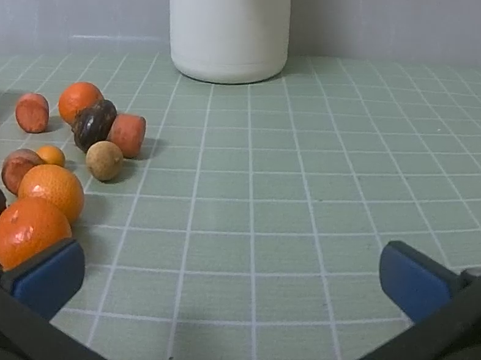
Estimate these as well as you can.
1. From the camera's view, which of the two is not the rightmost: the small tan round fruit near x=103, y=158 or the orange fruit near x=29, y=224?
the orange fruit
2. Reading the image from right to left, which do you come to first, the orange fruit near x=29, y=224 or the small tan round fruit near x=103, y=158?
the small tan round fruit
